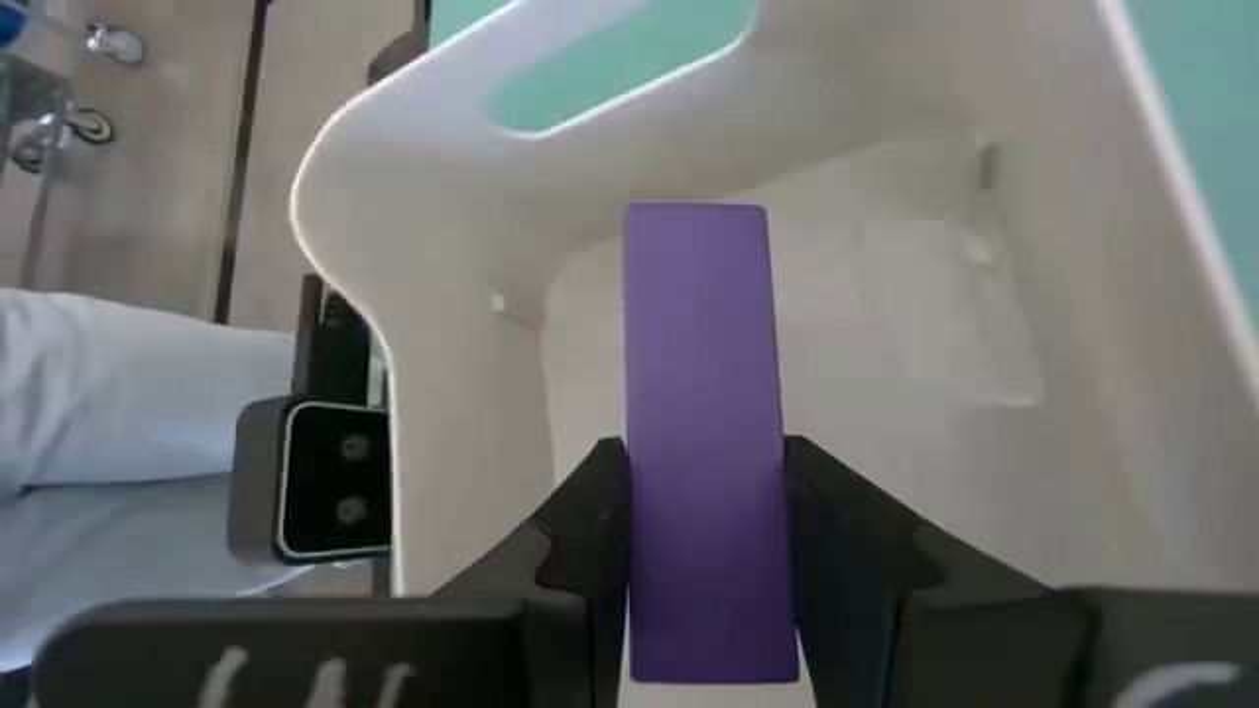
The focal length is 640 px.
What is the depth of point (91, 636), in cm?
3.5
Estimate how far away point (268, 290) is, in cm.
166.1
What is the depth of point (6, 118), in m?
2.212
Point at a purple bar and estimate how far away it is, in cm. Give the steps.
Location: (711, 563)
Edges: (628, 446), (782, 440)
Size in the image = √((782 − 628)² + (446 − 440)²) = 154 px
Real size ≈ 2.4 cm
Distance = focal length × real size ÷ size in the image = 640 × 2.4 ÷ 154 = 10.0 cm
